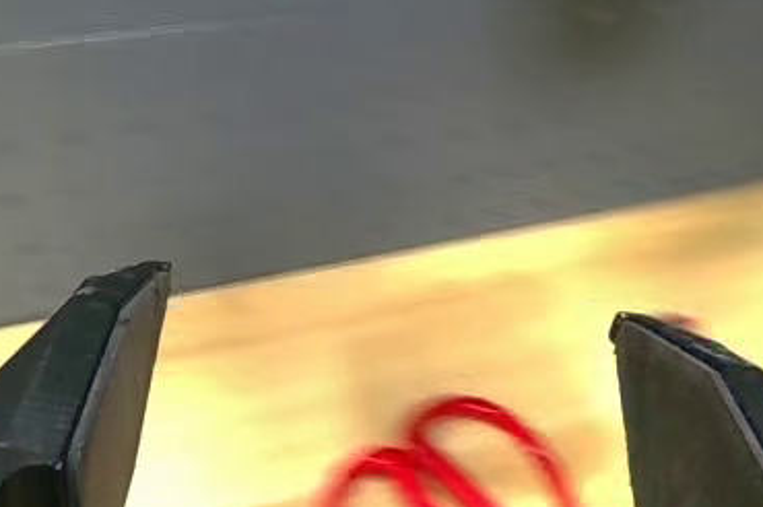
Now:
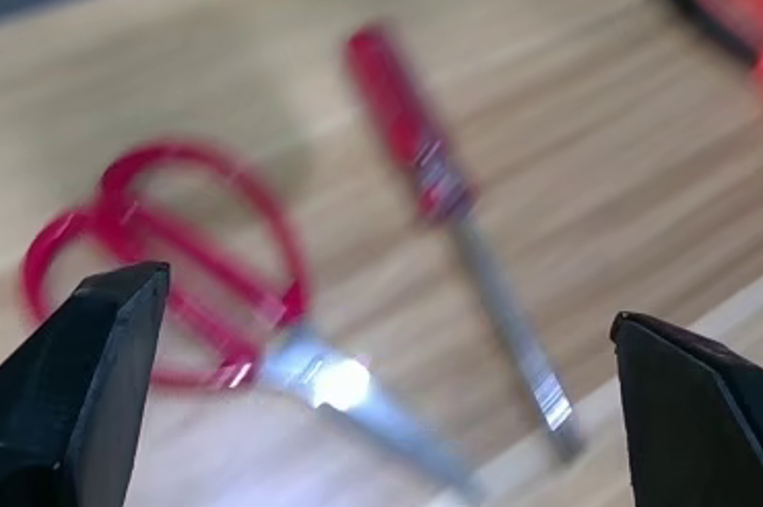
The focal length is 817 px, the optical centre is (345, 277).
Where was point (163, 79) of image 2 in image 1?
[469, 337]
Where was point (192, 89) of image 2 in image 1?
[495, 350]
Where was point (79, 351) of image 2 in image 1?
on the gripper
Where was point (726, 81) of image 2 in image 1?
out of view
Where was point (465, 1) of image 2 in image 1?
out of view
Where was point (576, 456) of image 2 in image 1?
out of view
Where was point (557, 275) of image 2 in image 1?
out of view
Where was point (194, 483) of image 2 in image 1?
out of view
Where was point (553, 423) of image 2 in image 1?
out of view
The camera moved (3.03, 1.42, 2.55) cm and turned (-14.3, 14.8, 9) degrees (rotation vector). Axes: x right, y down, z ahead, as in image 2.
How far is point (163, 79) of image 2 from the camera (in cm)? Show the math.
Match in image 1: (469, 337)
Lens distortion: small
Without the rotation = (469, 337) rotated by (14.3, -14.8, -9) degrees = (248, 128)
Disparity in x = 248 - 163 = 85 px
Pixels from centre = 248 - 345 = -97 px
Depth = (focal length · move right - pixels from centre · move ahead) / disparity = (817 · 3.03 - (-97) · 2.55) / 85 = (2475.51 - (-247.35)) / 85 = 2722.86 / 85 = 32.0 cm
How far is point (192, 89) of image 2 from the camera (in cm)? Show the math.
Match in image 1: (495, 350)
Lens distortion: small
Without the rotation = (495, 350) rotated by (14.3, -14.8, -9) degrees = (276, 137)
Disparity in x = 276 - 192 = 84 px
Pixels from centre = 276 - 345 = -69 px
Depth = (focal length · move right - pixels from centre · move ahead) / disparity = (817 · 3.03 - (-69) · 2.55) / 84 = (2475.51 - (-175.95)) / 84 = 2651.46 / 84 = 31.6 cm
